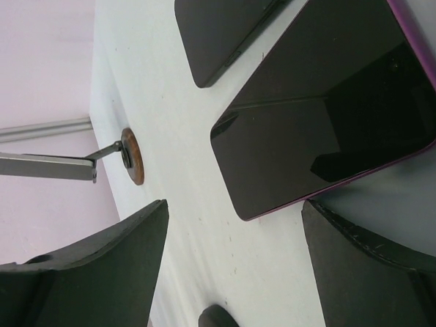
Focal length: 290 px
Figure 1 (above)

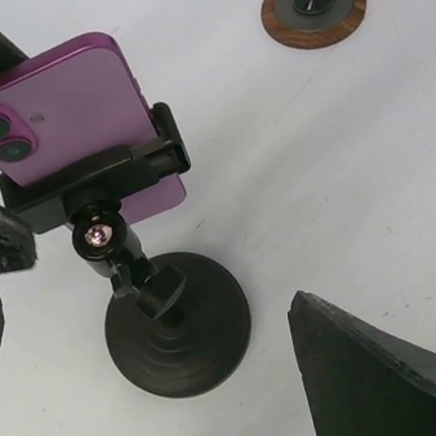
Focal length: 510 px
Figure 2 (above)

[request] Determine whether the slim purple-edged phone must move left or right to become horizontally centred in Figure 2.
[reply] right
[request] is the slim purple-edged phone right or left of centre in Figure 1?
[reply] right
